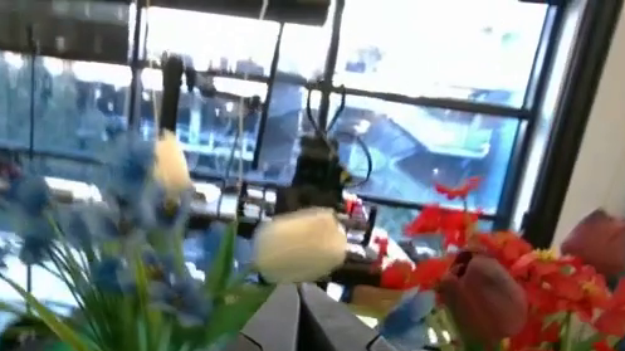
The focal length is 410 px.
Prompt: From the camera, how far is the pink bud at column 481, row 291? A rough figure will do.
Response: 18 centimeters

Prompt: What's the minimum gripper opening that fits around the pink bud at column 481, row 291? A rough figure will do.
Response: 4 centimeters

